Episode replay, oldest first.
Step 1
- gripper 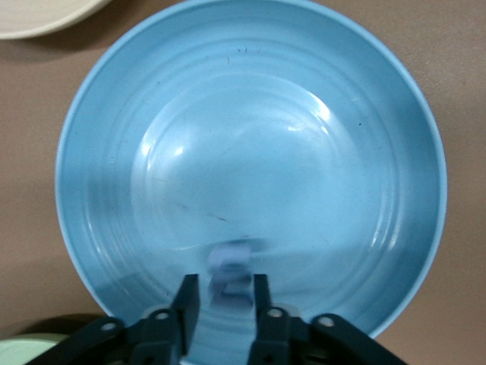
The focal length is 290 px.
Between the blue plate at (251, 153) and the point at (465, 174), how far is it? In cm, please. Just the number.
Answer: 12.2
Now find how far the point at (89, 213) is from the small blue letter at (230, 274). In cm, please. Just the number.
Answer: 8.8
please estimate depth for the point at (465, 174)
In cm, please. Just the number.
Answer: 16.4
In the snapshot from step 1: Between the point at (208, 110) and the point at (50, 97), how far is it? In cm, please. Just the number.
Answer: 10.1
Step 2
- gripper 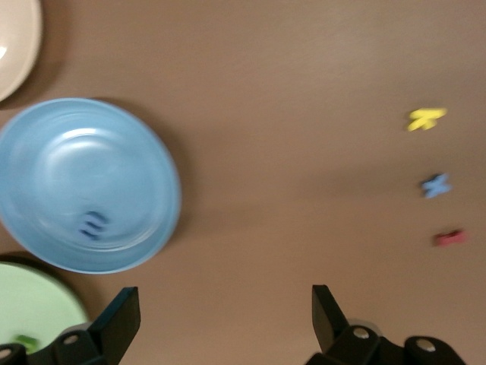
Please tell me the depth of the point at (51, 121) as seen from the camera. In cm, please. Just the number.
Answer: 30.6
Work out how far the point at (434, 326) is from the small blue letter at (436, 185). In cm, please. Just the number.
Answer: 22.0
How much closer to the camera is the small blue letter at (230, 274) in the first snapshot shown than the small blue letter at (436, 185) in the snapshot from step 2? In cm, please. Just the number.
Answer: 18.2
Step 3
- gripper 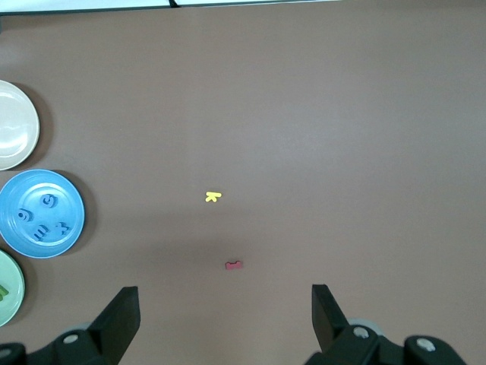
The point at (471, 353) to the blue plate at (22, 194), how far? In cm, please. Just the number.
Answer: 108.1
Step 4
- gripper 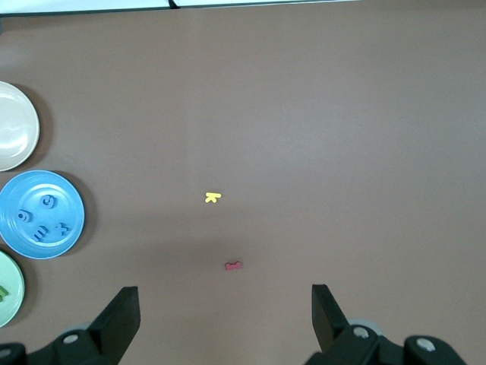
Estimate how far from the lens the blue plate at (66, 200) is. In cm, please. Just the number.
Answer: 66.0
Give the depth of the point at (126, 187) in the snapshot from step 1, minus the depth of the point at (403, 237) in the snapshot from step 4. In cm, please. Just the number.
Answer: -48.3
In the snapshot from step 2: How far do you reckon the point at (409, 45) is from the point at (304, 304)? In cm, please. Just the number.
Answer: 33.7
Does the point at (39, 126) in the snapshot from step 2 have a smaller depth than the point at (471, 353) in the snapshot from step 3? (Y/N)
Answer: Y
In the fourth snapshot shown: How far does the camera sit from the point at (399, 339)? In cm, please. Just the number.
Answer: 66.8
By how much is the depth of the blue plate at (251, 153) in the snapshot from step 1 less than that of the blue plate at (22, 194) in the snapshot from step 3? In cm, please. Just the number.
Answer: 49.3
